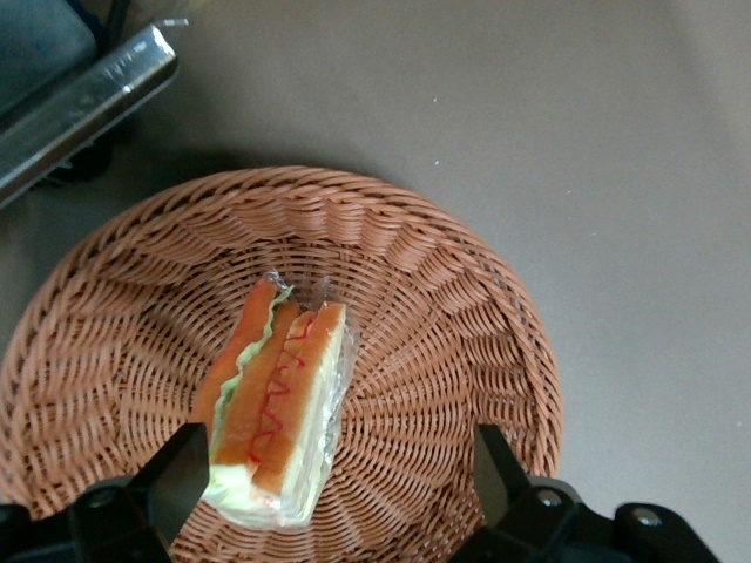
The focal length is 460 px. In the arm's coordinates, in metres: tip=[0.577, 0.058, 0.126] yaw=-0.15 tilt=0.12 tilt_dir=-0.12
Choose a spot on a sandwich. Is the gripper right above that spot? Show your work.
Sandwich: pixel (272, 400)
Where the gripper would land: (338, 377)
Gap right in the picture: about -0.027 m
Gap up in the picture: about 0.006 m, ignoring height (the point only appears below the landing spot because of the viewpoint)
Picture right, in the arm's axes = (cos(yaw), sin(yaw)) = (cos(-0.15), sin(-0.15)) = (0.989, -0.149)
Picture up, in the arm's axes = (-sin(yaw), cos(yaw)) = (0.149, 0.989)
Move = gap right * picture right + gap up * picture up = -0.027 * (0.989, -0.149) + 0.006 * (0.149, 0.989) = (-0.026, 0.010) m
Target = tip + move = (0.577, 0.058) + (-0.026, 0.010) = (0.551, 0.068) m
Distance to move = sqrt((-0.026)^2 + 0.010^2) = 0.028 m
Lined up (within 0.02 m)? 0.028 >= 0.02, so no
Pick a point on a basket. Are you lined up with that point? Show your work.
Basket: pixel (458, 305)
Where the gripper would land: (338, 377)
Gap right in the picture: about 0.072 m
Gap up in the picture: about 0.025 m
Picture right, in the arm's axes = (cos(yaw), sin(yaw)) = (cos(-0.15), sin(-0.15)) = (0.989, -0.149)
Picture up, in the arm's axes = (-sin(yaw), cos(yaw)) = (0.149, 0.989)
Move = gap right * picture right + gap up * picture up = 0.072 * (0.989, -0.149) + 0.025 * (0.149, 0.989) = (0.075, 0.014) m
Target = tip + move = (0.577, 0.058) + (0.075, 0.014) = (0.652, 0.072) m
Distance to move = sqrt(0.075^2 + 0.014^2) = 0.076 m
Lined up (within 0.02 m)? 0.076 >= 0.02, so no
